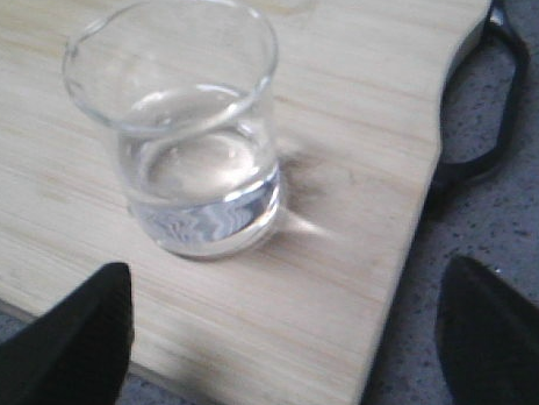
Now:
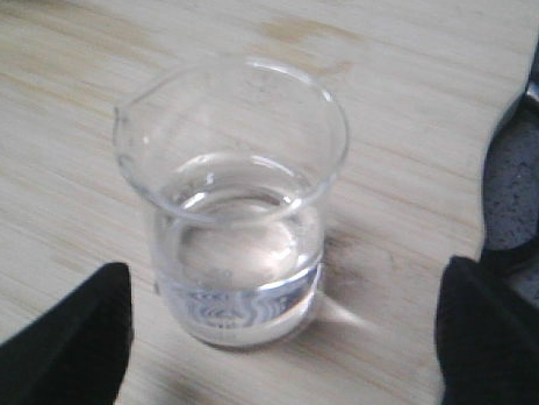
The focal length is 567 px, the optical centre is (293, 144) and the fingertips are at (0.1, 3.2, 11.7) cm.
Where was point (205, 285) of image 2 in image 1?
[168, 200]
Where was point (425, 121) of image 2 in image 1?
[387, 51]
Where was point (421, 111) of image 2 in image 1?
[382, 41]
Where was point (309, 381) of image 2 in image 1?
[272, 282]
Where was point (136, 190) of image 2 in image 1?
[96, 117]
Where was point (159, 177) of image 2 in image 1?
[118, 110]
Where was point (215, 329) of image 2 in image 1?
[183, 241]
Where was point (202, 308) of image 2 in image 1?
[169, 222]
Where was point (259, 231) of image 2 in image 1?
[211, 146]
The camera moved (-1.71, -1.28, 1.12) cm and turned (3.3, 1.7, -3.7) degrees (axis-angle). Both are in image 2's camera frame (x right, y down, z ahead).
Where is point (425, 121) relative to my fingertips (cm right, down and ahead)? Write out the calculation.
Same point in image 1: (387, 51)
Lens distortion: small
Without the rotation = (387, 51) rotated by (-3.3, -1.7, 3.7) degrees = (374, 90)
Shift in x = 374 - 425 = -51 px
Pixels from centre = 374 - 293 = 81 px
Depth = (focal length · move right - pixels from centre · move ahead) / shift = (567 · (-1.71) - 81 · 1.12) / (-51) = (-969.57 - 90.72) / (-51) = -1060.29 / (-51) = 20.8 cm
Right of the camera = (x - centre x) · depth / focal length = (425 - 293) · 20.8 / 567 = 4.8 cm
Down from the camera = (y - centre y) · depth / focal length = (121 - 144) · 20.8 / 567 = -0.8 cm
Offset = (right, down, depth) - fingertips = (4.8, -0.8, 20.8) - (0.1, 3.2, 11.7) = (4.7, -4.0, 9.1) cm
Between the fingers? no
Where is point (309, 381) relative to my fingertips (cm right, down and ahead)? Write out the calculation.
Same point in image 1: (272, 282)
Lens distortion: small
Without the rotation = (272, 282) rotated by (-3.3, -1.7, 3.7) degrees = (245, 315)
Shift in y = 315 - 381 = -66 px
Pixels from centre = 315 - 144 = 171 px
Depth = (focal length · move down - pixels from centre · move ahead) / shift = (567 · (-1.28) - 171 · 1.12) / (-66) = (-725.76 - 191.52) / (-66) = -917.28 / (-66) = 13.9 cm
Right of the camera = (x - centre x) · depth / focal length = (309 - 293) · 13.9 / 567 = 0.4 cm
Down from the camera = (y - centre y) · depth / focal length = (381 - 144) · 13.9 / 567 = 5.8 cm
Offset = (right, down, depth) - fingertips = (0.4, 5.8, 13.9) - (0.1, 3.2, 11.7) = (0.3, 2.6, 2.2) cm
Between the fingers? no
